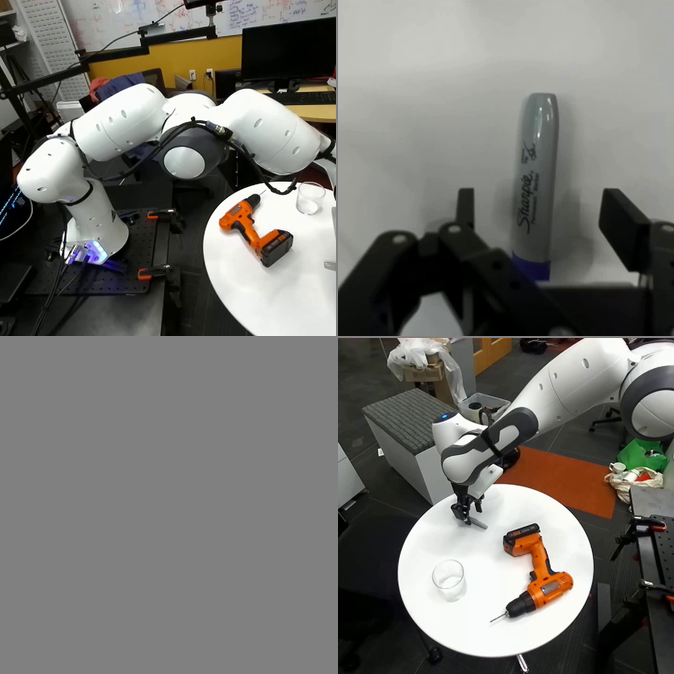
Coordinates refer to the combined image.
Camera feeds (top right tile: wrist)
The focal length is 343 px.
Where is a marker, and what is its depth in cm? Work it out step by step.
Position in the image: (535, 182)
Edge pixels: (513, 184), (554, 187)
Span in pixels = sqrt((554 - 513)^2 + (187 - 184)^2) = 41 px
Physical span ≈ 2.1 cm
Distance from the camera = focal length * physical span / span in pixels = 343 * 2.1 / 41 = 17.6 cm
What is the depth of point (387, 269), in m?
0.10
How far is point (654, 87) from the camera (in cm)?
18.4
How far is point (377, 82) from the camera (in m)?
0.17
